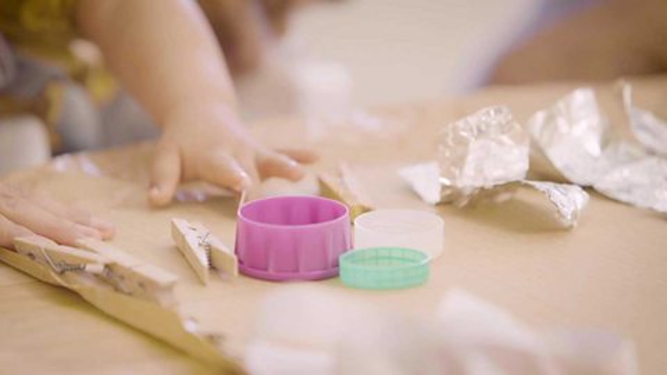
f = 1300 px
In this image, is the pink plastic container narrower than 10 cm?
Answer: Yep
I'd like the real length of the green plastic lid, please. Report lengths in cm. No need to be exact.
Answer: Approx. 4 cm
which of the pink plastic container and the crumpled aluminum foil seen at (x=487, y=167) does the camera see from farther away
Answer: The crumpled aluminum foil
